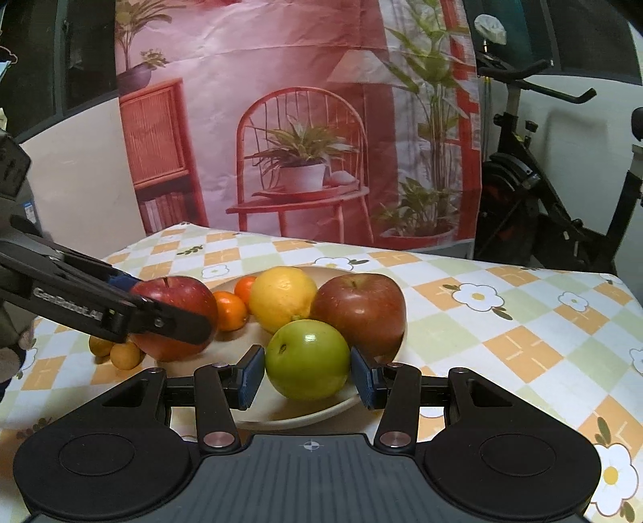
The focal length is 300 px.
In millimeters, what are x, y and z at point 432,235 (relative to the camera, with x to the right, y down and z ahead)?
(478, -172, 1075)

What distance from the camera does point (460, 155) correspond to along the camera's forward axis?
950 millimetres

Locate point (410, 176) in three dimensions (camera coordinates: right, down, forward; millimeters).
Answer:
(355, -364, 957)

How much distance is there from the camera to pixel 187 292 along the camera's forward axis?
18.5 centimetres

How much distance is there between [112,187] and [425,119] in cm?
123.8

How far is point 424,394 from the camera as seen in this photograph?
3.42 inches

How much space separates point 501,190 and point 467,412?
124.6 cm

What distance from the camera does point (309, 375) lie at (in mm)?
129

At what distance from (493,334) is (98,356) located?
370mm

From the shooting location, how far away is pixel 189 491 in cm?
4.0

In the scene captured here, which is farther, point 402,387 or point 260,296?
point 260,296

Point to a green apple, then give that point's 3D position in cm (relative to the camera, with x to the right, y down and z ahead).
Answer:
[308, 358], at (0.0, 3.4, 13.0)

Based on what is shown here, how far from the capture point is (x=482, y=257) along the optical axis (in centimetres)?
117.9

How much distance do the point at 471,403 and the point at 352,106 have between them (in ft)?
3.112

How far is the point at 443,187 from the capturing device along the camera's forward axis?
3.267ft

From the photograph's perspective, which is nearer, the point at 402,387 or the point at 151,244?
the point at 402,387

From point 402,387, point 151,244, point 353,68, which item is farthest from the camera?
point 353,68

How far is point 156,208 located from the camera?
2.663 feet
